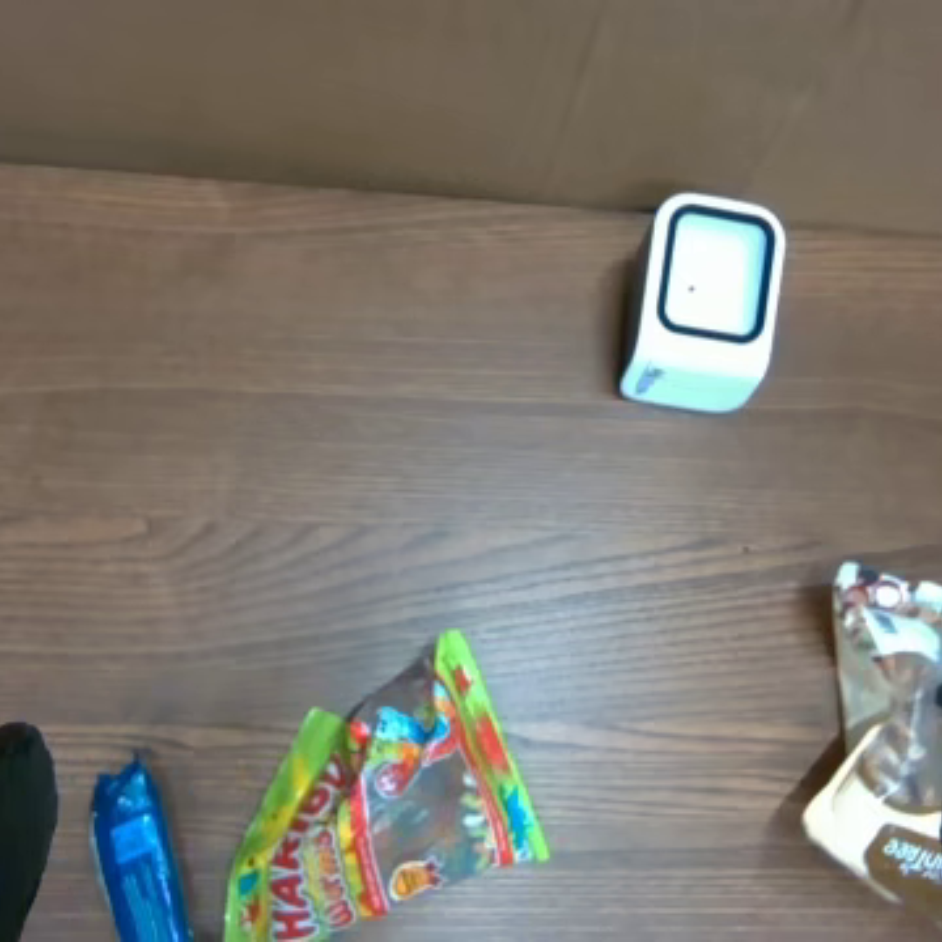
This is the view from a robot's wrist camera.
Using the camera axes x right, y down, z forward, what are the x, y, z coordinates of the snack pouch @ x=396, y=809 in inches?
(-2.0, 6.9, 17.5)

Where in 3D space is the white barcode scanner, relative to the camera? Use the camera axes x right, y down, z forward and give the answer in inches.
(5.4, -4.4, 21.6)

